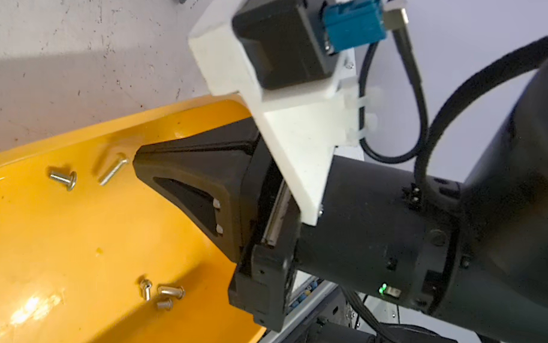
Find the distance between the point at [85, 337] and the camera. approximately 0.244 meters
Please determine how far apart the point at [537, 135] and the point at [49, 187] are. approximately 0.216 meters
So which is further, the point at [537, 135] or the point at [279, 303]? the point at [279, 303]
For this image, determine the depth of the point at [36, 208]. approximately 0.209 meters
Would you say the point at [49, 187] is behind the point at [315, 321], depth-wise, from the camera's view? no
